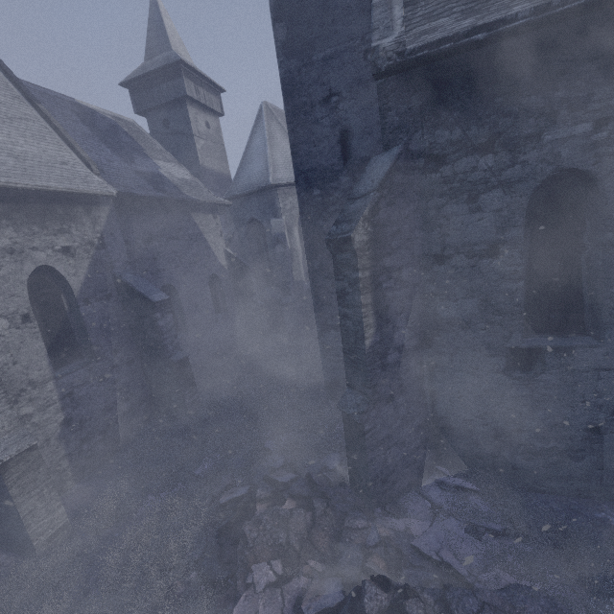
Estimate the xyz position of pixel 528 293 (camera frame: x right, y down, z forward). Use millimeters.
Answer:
(3652, -230, 5070)

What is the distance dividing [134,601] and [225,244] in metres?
13.2

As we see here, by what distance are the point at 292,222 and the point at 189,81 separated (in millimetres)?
10856

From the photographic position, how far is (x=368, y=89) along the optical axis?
6.91m

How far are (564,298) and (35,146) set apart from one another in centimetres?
1233

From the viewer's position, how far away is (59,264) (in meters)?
7.73

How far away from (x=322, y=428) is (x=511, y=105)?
7.32 metres

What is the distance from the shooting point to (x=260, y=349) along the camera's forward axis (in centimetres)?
1547

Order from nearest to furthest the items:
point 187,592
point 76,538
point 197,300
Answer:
point 187,592, point 76,538, point 197,300

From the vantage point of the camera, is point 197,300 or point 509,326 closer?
point 509,326

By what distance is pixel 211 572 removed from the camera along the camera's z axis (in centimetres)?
467

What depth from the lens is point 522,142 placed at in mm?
4352

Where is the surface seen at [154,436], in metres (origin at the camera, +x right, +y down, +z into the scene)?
(-4.27, 3.65, 8.62)

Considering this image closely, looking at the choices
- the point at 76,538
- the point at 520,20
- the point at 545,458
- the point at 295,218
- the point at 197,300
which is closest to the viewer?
the point at 520,20

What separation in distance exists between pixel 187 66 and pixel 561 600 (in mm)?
23631

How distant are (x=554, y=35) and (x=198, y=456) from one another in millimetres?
9911

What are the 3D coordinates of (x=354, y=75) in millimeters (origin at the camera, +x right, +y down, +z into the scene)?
(1073, -5233, 6934)

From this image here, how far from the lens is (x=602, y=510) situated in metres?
5.02

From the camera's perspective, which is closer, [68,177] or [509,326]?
[509,326]

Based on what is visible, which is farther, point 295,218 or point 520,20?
point 295,218

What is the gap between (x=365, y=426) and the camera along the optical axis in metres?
4.88

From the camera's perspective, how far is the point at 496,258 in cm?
480

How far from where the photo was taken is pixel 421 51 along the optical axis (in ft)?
12.8
